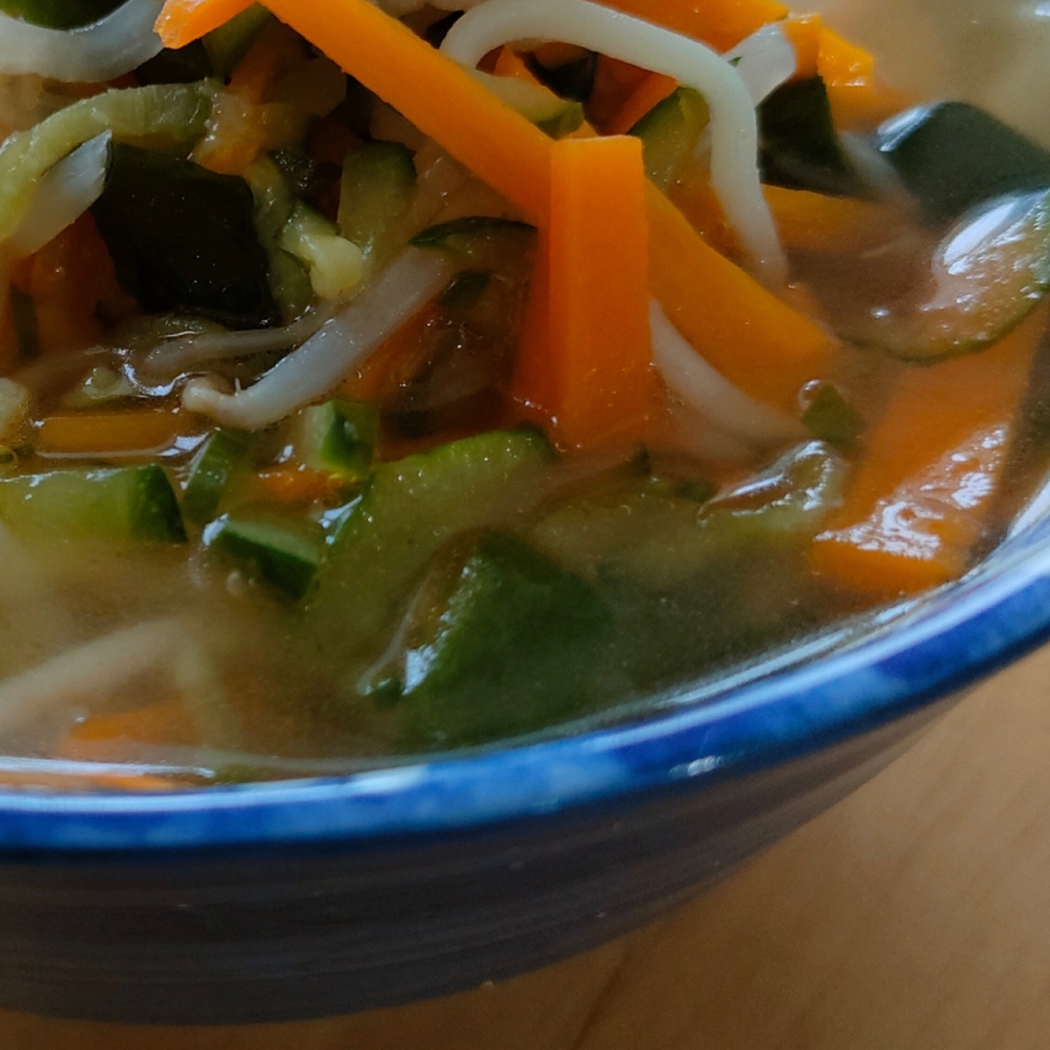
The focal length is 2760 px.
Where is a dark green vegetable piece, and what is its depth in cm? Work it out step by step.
Pixel: (419, 528)
Opposite edges: (315, 624), (529, 427)
Size in the image = sqrt((529 - 315)**2 + (624 - 427)**2) = 291 px
True size ~ 2.2 cm
Depth = focal length * true size / size in the image = 2760 * 2.2 / 291 = 20.9 cm
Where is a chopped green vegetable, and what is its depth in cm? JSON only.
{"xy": [47, 149], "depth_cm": 23.3}
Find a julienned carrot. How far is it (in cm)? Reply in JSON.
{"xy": [500, 137], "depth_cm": 22.0}
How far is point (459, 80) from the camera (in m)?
0.22
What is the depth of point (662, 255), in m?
0.22
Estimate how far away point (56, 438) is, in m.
0.23
